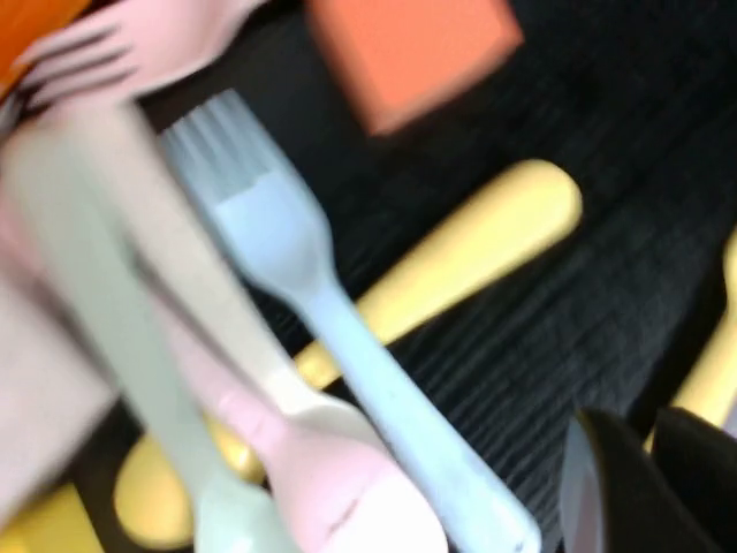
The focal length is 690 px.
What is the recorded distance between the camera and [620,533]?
7.5 cm

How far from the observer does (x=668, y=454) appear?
0.11 m

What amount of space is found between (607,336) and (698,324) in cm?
2.9

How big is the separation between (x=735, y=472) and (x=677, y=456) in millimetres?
14

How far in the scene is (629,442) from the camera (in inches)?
3.80

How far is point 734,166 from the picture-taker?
22.1cm

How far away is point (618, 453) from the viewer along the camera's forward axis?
0.306 ft

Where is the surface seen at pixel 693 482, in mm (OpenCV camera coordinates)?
(47, 28, 99)

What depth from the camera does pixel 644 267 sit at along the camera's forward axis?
21.9 centimetres

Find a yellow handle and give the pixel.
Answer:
(461, 265)

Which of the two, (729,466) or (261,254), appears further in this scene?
(261,254)

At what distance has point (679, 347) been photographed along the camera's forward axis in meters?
0.22

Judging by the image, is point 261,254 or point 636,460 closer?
point 636,460

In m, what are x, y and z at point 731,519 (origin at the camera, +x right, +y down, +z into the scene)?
(0.048, 0.030, 0.091)

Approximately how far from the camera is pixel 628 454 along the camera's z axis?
0.09 m

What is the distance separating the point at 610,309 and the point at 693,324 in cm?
2.6

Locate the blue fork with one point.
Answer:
[324,312]
